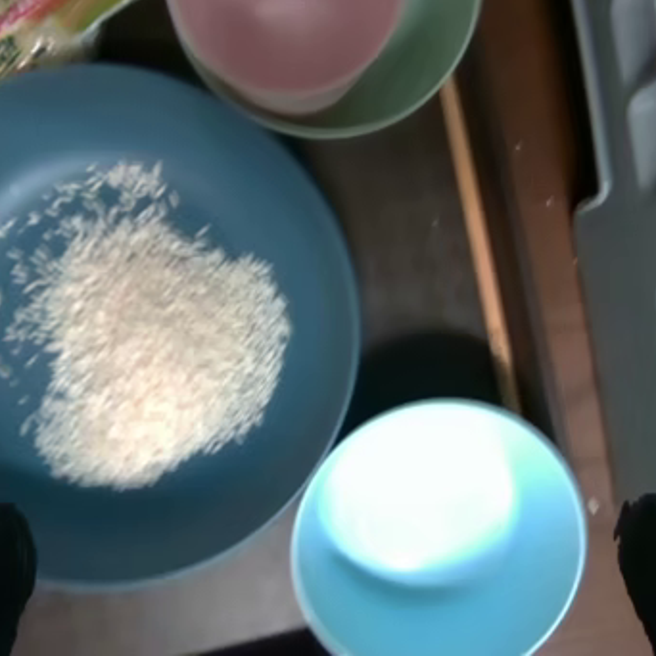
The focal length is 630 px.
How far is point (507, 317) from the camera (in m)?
0.292
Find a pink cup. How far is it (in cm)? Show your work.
Position in the image: (284, 25)
Opposite edges: (183, 40), (388, 40)
Apparent size = 388 - 183 = 205 px
Actual size ~ 6.6 cm
Distance = focal length * actual size / apparent size = 630 * 6.6 / 205 = 20.3 cm
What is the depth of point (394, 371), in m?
0.292
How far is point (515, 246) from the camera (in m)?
0.290
